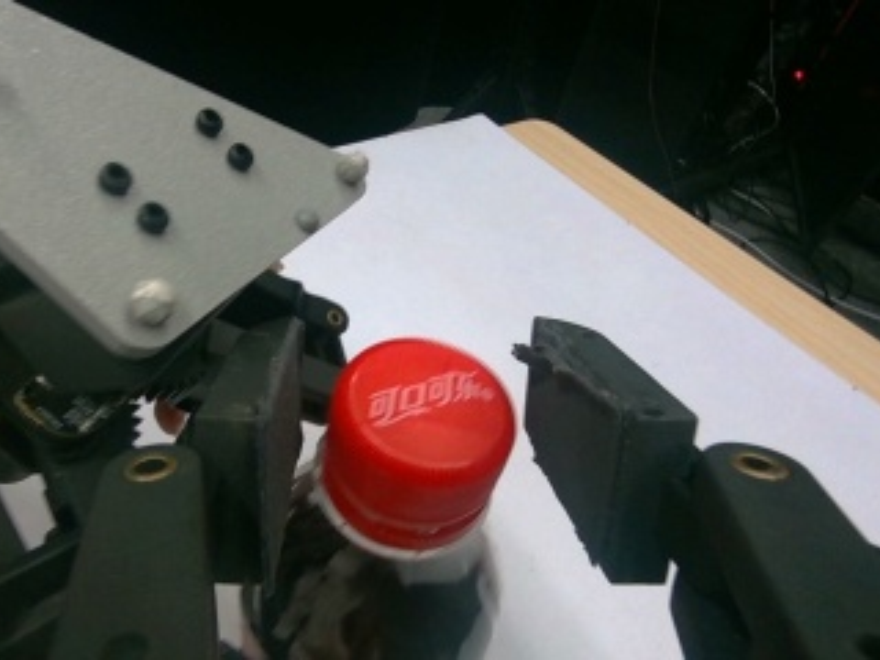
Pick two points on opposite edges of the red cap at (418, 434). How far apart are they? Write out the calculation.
Actual span ~ 3.4 cm
Edge pixels: (391, 545), (441, 345)
Apparent span = sqrt((441 - 391)**2 + (545 - 345)**2) = 206 px
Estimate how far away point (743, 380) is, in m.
0.38
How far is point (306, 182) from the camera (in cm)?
8.7
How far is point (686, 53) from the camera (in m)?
1.33
